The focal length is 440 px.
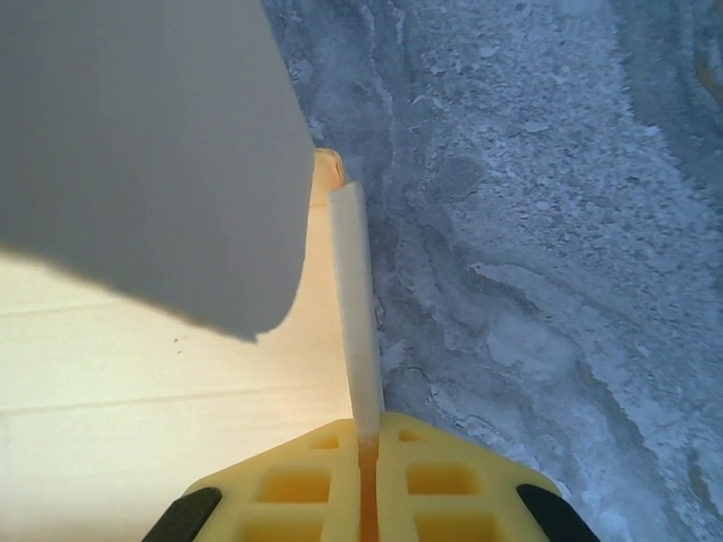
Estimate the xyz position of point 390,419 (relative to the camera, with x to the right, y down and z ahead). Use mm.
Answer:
(5, 30, 88)

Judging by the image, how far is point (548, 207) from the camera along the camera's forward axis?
117 mm

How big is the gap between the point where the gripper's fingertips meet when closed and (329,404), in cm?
3.3

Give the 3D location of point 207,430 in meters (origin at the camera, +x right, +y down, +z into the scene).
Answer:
(-0.045, 0.046, 0.127)

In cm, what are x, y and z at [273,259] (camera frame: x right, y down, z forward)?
(-2.4, -0.3, 12.0)

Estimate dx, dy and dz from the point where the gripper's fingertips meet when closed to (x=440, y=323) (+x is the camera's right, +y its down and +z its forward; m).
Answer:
(0.020, -0.021, 0.028)

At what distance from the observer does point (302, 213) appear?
4.65 inches

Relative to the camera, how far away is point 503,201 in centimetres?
11.7

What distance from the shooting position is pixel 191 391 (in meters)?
0.13

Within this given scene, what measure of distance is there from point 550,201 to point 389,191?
0.141ft

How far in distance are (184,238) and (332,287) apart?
42 mm

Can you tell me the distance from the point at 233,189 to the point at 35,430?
3.76 inches

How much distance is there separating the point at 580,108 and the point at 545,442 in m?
0.09

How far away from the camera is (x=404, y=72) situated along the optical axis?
0.376ft

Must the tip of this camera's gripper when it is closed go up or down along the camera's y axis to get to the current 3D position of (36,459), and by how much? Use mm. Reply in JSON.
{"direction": "down", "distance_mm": 21}

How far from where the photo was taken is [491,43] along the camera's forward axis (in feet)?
0.37

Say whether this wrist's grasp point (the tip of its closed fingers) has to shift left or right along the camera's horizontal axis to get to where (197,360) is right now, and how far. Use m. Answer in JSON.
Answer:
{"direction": "left", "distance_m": 0.048}

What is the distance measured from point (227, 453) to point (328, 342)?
0.04 m

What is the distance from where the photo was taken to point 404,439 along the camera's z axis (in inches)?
3.19

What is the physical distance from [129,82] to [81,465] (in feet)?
0.37

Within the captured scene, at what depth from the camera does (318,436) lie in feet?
0.27

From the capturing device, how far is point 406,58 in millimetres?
114
